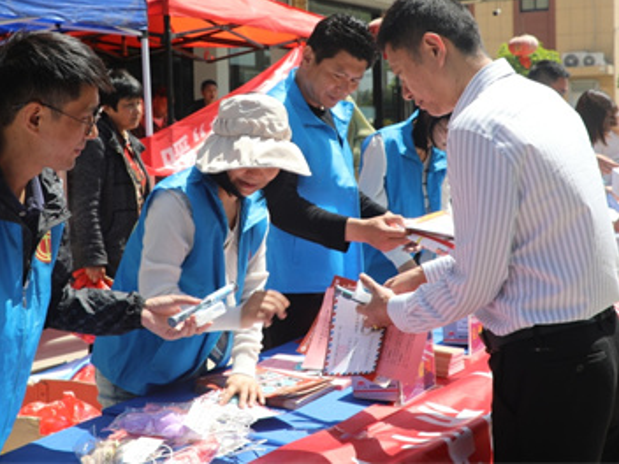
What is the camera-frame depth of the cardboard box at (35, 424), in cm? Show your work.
Edges: (2, 449), (99, 408)
Actual size across the line of sight ≈ 36.7 cm
Size in the image = √((99 - 2)² + (449 - 408)²) = 105 px
Focal length ≈ 800 px
Depth = focal length · actual size / size in the image = 800 · 36.7 / 105 = 279.6 cm
